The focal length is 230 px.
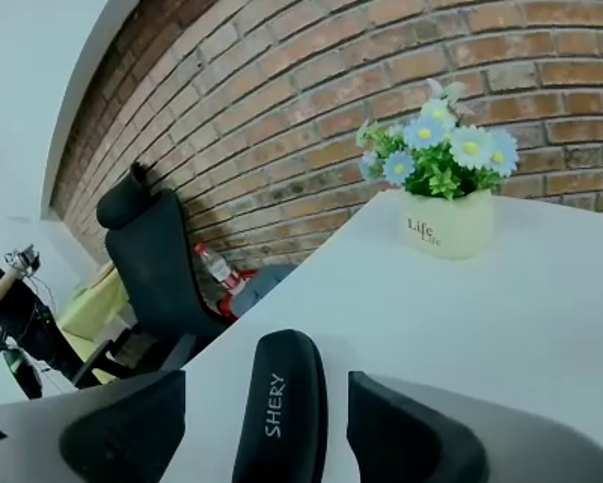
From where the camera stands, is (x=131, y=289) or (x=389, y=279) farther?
(x=131, y=289)

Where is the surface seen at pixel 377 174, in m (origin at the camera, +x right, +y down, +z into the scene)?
(0.107, -0.093, 0.314)

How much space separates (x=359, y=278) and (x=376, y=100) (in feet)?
1.24

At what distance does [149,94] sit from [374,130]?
684 millimetres

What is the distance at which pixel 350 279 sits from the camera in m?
0.31

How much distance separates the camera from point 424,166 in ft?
0.74

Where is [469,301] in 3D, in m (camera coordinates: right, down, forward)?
(0.177, 0.058, 0.213)

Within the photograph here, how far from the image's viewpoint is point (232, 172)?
64.8 centimetres

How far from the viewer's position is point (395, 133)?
0.976ft

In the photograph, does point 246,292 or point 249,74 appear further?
point 246,292

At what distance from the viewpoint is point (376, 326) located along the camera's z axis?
0.774 ft

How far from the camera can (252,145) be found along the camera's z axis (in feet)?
1.91

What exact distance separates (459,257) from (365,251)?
132 mm

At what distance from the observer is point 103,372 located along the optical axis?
0.78 metres

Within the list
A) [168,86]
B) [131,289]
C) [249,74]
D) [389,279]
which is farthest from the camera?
[131,289]

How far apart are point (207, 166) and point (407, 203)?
0.59m

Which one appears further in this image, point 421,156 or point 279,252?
point 279,252

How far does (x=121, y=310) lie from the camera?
3.234ft

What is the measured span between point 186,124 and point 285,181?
0.35 m

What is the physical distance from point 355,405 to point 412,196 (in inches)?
10.45

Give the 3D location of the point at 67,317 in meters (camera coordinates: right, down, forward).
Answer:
(-1.177, 0.370, 0.752)

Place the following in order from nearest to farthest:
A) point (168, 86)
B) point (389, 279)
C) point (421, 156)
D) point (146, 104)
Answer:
1. point (421, 156)
2. point (389, 279)
3. point (168, 86)
4. point (146, 104)

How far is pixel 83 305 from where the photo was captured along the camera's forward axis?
81.4cm
